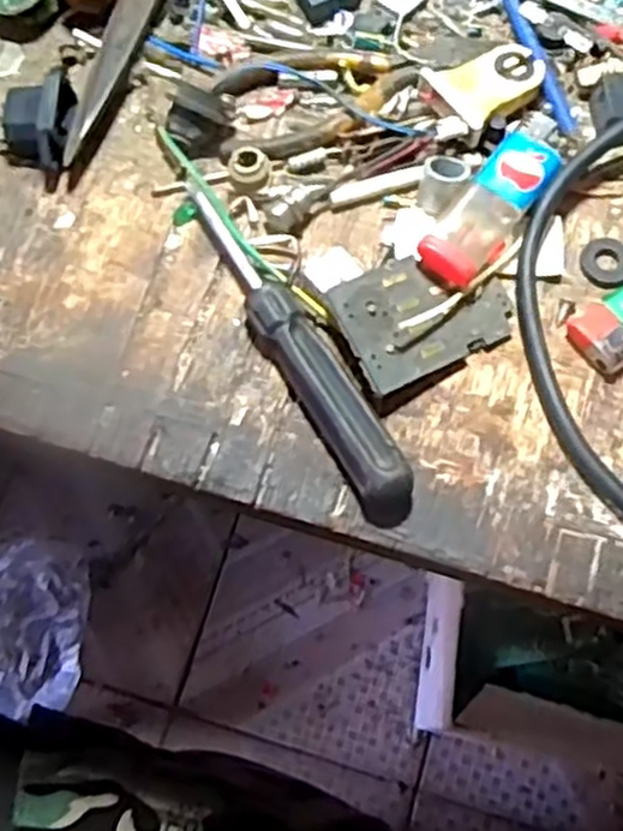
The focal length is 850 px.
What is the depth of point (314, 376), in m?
0.29
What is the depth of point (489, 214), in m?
0.31
